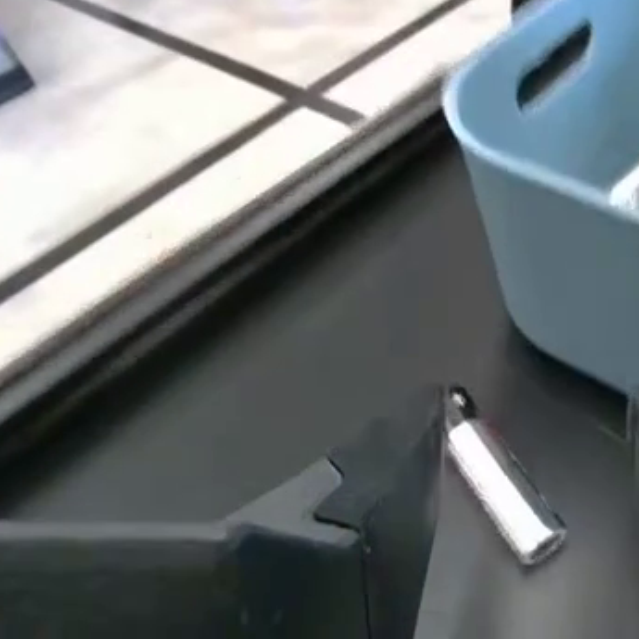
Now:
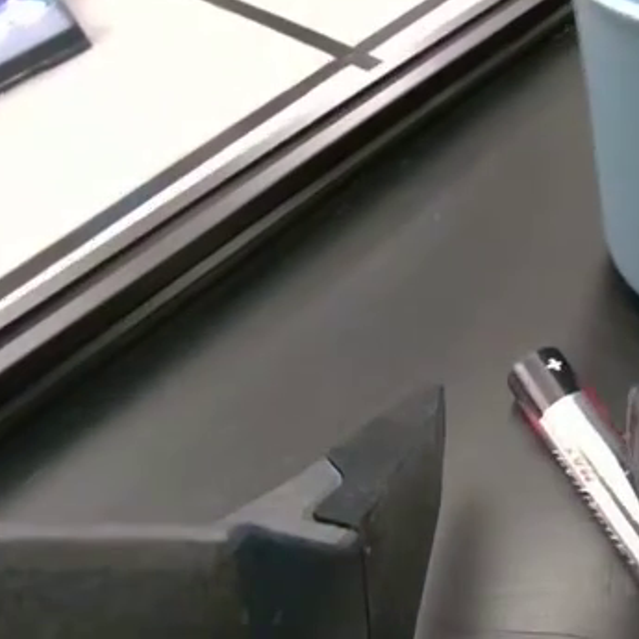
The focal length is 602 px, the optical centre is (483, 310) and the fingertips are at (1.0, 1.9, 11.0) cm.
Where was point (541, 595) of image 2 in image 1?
[445, 588]
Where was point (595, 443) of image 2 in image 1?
[489, 462]
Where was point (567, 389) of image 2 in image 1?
[468, 420]
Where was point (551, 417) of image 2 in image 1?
[454, 441]
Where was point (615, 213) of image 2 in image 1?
[513, 292]
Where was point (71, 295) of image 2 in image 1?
[68, 346]
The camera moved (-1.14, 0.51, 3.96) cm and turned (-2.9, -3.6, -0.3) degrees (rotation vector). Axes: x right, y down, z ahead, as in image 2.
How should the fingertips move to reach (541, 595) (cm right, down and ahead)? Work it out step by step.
Match in image 1: (445, 588)
Lens distortion: small
Without the rotation = (445, 588) rotated by (2.9, 3.6, 0.3) degrees = (482, 551)
Parallax in x = 482 - 541 = -59 px
Pixels from centre = 482 - 483 = -1 px
Depth = (focal length × move right - pixels from centre × move ahead) / parallax = (602 × (-1.14) - (-1) × 3.96) / (-59) = (-686.28 - (-3.96)) / (-59) = -682.32 / (-59) = 11.6 cm
Right of the camera = (x - centre x) × depth / focal length = (541 - 483) × 11.6 / 602 = 1.1 cm
Down from the camera = (y - centre y) × depth / focal length = (595 - 310) × 11.6 / 602 = 5.5 cm
Offset = (right, down, depth) - fingertips = (1.1, 5.5, 11.6) - (1.0, 1.9, 11.0) = (0.1, 3.6, 0.6) cm
If I closed now, would that point be between the fingertips? no
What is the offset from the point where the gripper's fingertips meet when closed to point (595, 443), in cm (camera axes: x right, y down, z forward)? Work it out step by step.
Match in image 1: (489, 462)
Lens distortion: small
Without the rotation = (489, 462) rotated by (2.9, 3.6, 0.3) degrees = (526, 430)
Parallax in x = 526 - 595 = -69 px
Pixels from centre = 526 - 483 = 43 px
Depth = (focal length × move right - pixels from centre × move ahead) / parallax = (602 × (-1.14) - 43 × 3.96) / (-69) = (-686.28 - 170.28) / (-69) = -856.56 / (-69) = 12.4 cm
Right of the camera = (x - centre x) × depth / focal length = (595 - 483) × 12.4 / 602 = 2.3 cm
Down from the camera = (y - centre y) × depth / focal length = (443 - 310) × 12.4 / 602 = 2.7 cm
Offset = (right, down, depth) - fingertips = (2.3, 2.7, 12.4) - (1.0, 1.9, 11.0) = (1.3, 0.8, 1.4) cm
If I closed now, would that point be between the fingertips? maybe
